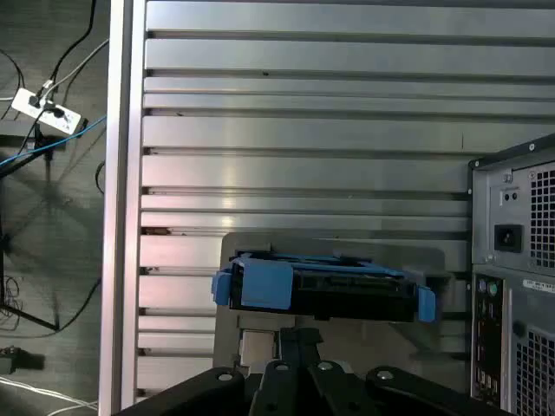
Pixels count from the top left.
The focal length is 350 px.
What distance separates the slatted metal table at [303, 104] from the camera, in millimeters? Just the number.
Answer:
347
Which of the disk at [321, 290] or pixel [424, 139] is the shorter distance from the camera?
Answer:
disk at [321, 290]
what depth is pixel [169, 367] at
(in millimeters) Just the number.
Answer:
337
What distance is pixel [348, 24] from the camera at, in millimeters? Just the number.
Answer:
350
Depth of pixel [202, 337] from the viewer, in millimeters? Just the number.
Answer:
337
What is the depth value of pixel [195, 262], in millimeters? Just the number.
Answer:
341
